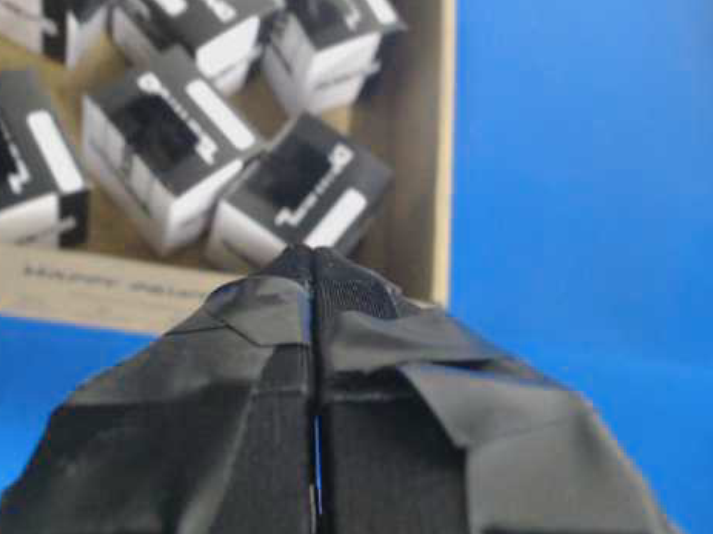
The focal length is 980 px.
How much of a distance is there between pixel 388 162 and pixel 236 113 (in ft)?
0.272

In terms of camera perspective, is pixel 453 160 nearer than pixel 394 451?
No

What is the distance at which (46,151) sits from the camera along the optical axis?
337 mm

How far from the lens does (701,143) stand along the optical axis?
48.7cm

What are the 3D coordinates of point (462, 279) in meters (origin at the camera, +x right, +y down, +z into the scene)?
(0.045, 0.005, 0.419)

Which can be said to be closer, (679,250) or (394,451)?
(394,451)

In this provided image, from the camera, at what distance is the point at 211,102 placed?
363 mm

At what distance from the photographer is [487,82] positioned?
471 millimetres

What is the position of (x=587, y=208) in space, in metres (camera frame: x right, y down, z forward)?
(0.106, -0.027, 0.452)

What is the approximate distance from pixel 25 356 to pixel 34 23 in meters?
0.138

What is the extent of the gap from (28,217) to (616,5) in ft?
1.088

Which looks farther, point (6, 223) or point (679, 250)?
point (679, 250)

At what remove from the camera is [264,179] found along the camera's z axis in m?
0.356

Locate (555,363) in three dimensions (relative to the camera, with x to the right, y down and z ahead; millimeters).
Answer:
(83, 40, 412)

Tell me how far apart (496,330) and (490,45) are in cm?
15.2

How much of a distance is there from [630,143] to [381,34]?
0.484ft

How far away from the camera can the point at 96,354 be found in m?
0.363

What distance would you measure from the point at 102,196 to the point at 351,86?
0.390 feet

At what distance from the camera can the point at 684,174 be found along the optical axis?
0.476 m

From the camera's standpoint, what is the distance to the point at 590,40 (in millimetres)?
500

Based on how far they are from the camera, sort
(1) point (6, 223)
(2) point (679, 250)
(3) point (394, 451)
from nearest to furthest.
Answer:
(3) point (394, 451)
(1) point (6, 223)
(2) point (679, 250)

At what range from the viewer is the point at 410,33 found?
1.412ft

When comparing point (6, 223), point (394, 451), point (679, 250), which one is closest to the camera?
point (394, 451)
